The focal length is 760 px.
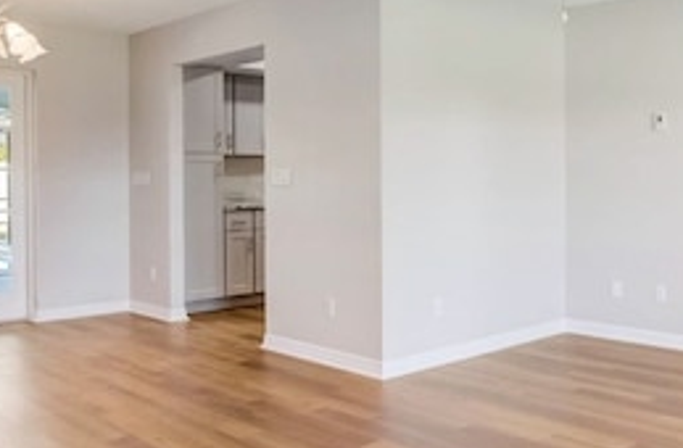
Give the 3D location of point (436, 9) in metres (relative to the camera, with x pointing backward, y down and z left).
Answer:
(-4.93, -1.42, -0.64)

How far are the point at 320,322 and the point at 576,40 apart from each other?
117 inches

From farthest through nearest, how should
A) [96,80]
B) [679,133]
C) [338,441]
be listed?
1. [96,80]
2. [679,133]
3. [338,441]

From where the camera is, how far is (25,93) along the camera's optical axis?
6668 millimetres

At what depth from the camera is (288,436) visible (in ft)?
12.1

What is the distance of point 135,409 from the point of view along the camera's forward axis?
4161 mm

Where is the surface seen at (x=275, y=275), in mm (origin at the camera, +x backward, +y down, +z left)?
(-5471, 354, 451)

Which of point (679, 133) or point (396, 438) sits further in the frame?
point (679, 133)

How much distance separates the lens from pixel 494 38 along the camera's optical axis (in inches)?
211

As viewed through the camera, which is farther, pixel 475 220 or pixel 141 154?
pixel 141 154

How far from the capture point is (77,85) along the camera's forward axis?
6885mm

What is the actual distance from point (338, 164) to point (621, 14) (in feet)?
8.21

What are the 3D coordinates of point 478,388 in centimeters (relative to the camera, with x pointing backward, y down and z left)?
(-445, 95, -81)

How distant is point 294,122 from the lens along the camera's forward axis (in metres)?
5.27

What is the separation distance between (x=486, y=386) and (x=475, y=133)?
1.75 metres

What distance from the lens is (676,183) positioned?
525 centimetres

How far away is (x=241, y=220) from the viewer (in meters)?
7.58

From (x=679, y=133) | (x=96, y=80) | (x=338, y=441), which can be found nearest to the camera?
(x=338, y=441)

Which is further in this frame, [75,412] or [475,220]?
[475,220]

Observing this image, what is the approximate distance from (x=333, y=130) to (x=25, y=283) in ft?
11.2

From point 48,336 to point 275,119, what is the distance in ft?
8.28

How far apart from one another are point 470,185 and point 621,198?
126cm

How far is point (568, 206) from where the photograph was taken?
19.5ft
